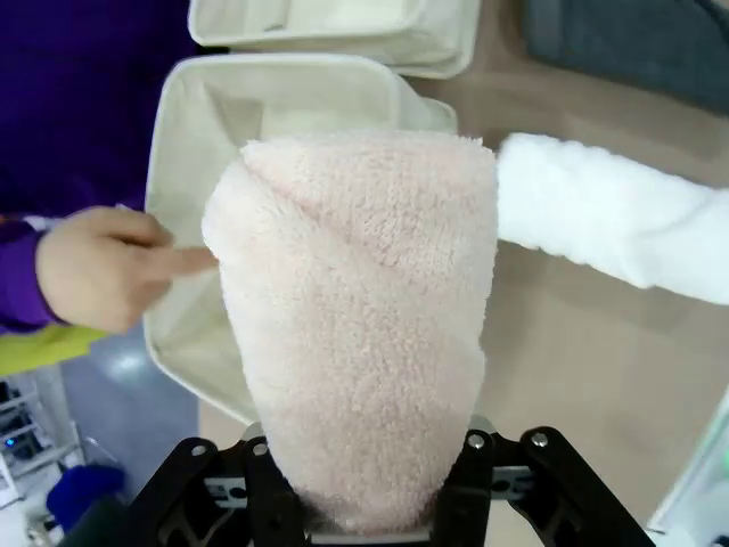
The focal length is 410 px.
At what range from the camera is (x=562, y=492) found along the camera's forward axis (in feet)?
0.28

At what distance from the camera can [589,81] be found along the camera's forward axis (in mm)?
280

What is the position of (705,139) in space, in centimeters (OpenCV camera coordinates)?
(28.5, -11.7, 24.4)

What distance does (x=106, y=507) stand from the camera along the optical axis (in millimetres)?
1099

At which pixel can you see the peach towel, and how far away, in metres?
(352, 331), 0.085 metres

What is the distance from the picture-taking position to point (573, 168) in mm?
243

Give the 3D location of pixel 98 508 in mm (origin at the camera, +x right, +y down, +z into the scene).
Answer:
(-935, 807, 1080)

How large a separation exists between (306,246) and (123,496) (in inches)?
128.50

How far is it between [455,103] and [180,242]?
28.2 cm

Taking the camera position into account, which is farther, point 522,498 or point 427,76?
point 427,76

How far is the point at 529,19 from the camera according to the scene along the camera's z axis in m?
0.24

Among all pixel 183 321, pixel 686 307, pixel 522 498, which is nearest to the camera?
pixel 522 498

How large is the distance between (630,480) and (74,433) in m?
3.57

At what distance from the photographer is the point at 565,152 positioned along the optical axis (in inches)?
9.70

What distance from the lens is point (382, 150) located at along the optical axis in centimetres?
8.3

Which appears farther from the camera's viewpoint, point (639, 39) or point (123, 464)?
point (123, 464)

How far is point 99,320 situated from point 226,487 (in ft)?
0.74

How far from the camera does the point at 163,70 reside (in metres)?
0.46
